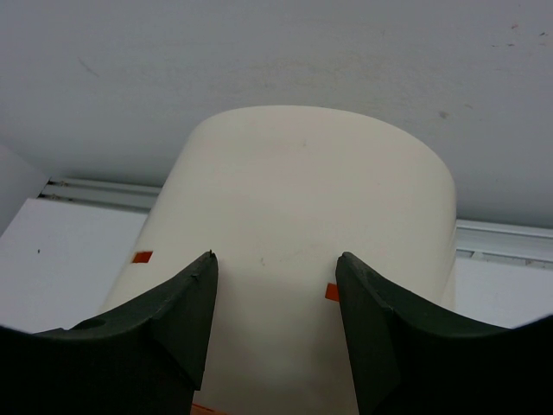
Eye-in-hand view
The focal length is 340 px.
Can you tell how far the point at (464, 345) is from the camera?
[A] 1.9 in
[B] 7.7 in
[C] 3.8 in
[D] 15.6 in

A

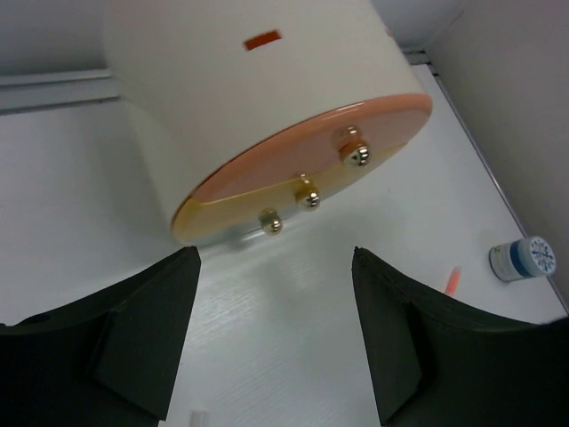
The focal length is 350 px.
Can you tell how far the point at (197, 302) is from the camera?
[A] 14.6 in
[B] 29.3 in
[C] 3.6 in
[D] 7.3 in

A

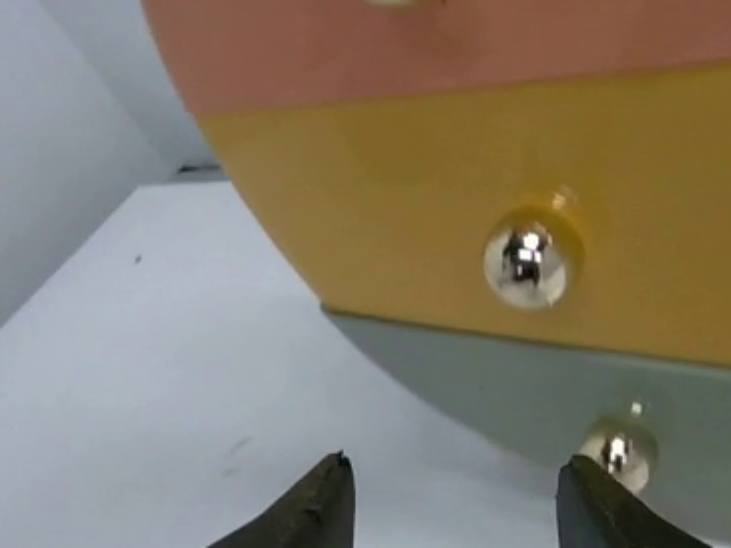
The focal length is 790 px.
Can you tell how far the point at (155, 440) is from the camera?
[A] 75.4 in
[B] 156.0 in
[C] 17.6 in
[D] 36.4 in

C

